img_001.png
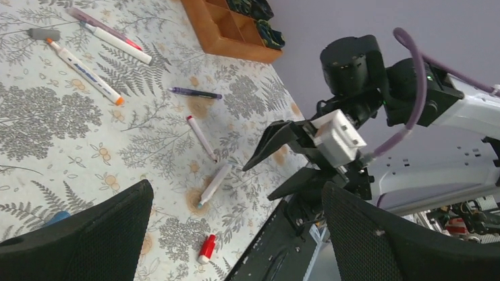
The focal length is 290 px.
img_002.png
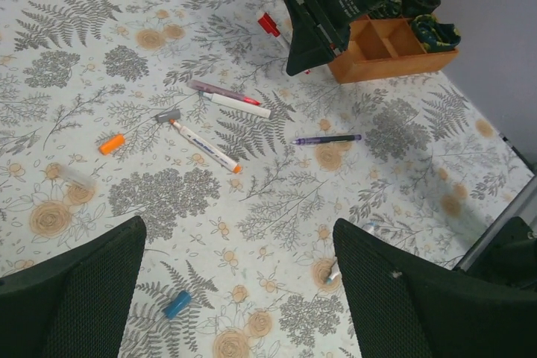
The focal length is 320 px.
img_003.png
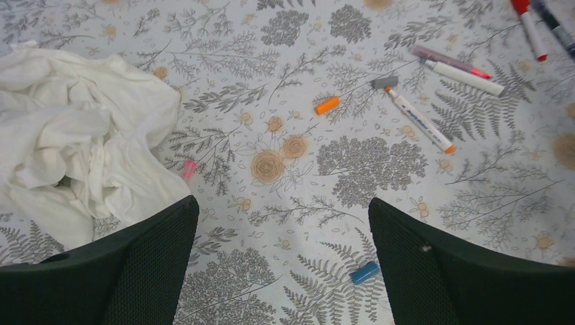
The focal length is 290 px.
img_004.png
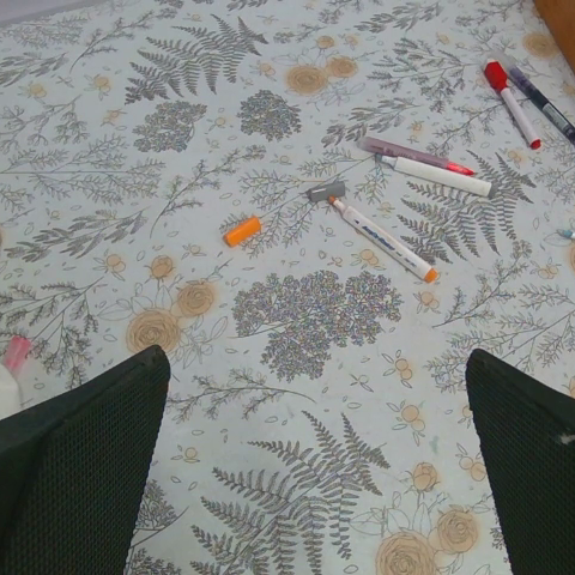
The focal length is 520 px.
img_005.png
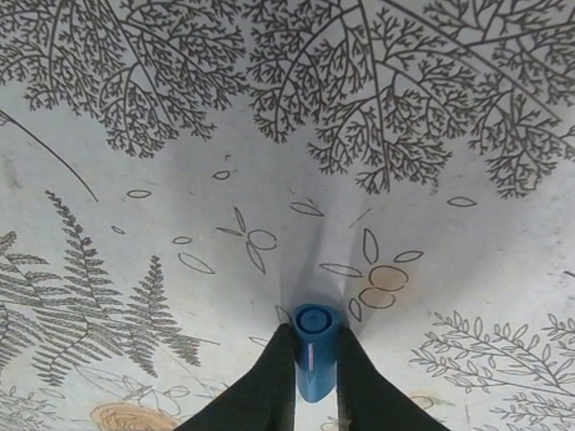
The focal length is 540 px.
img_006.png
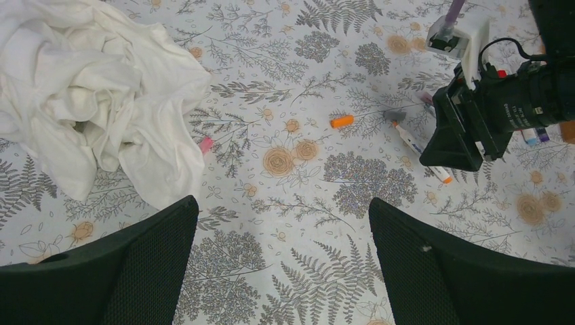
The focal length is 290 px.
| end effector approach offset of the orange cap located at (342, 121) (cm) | 22.2 |
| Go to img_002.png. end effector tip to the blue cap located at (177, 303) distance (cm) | 22.6 |
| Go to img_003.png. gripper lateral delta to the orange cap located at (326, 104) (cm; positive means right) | 4.8 |
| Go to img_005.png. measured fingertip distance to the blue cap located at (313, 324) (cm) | 0.6 |
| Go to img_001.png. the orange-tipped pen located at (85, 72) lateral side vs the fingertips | left |
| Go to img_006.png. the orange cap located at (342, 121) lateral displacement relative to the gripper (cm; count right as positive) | 7.6 |
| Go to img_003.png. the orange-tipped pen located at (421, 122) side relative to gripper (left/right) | right |
